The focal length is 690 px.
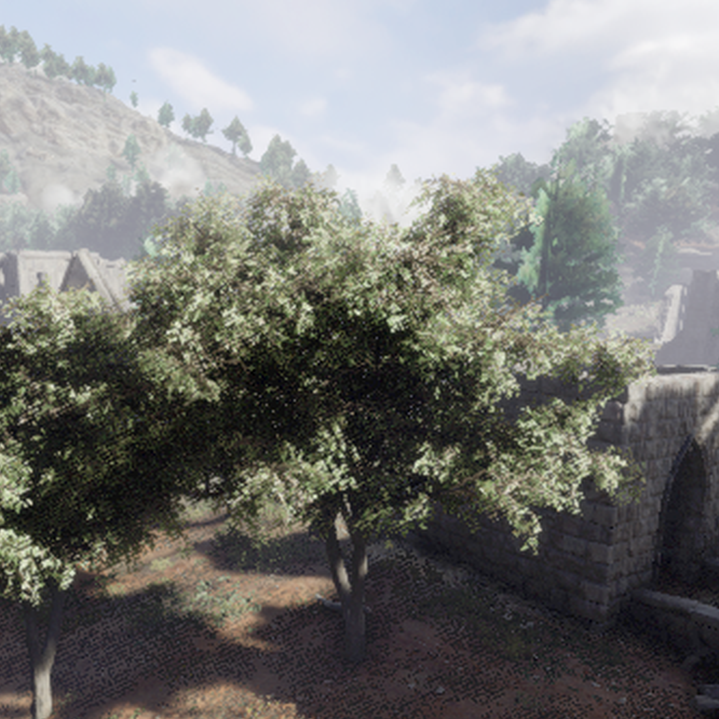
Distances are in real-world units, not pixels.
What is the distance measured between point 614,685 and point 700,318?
3843cm

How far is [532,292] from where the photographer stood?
107 feet

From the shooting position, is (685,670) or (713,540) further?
(713,540)

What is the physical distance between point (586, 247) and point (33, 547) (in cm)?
2680

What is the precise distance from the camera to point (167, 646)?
13.1 metres

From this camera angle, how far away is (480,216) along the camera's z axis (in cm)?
957

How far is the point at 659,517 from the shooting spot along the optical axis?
15.7 metres

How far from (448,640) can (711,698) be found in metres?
4.59

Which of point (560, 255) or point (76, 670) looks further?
point (560, 255)

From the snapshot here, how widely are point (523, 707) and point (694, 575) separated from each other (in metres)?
7.95

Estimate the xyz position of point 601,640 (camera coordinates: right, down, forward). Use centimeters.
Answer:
(471, 563, 1366)

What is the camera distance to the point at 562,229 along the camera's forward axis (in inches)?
1251

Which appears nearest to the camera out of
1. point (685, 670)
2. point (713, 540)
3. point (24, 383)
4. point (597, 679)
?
point (24, 383)

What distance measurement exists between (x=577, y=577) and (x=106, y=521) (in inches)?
390

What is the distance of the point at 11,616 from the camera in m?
16.0

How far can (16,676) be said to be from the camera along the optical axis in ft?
42.7

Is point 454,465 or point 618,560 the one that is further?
point 618,560

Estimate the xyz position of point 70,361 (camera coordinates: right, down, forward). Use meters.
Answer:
(-5.08, 0.08, 11.64)

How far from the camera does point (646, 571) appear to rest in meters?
15.6

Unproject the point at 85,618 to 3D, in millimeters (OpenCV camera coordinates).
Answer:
(-6833, 6462, 15714)

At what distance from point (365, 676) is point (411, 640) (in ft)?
5.28

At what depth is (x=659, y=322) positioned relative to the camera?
181 ft

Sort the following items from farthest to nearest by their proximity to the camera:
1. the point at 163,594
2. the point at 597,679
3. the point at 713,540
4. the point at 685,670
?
the point at 713,540 → the point at 163,594 → the point at 685,670 → the point at 597,679
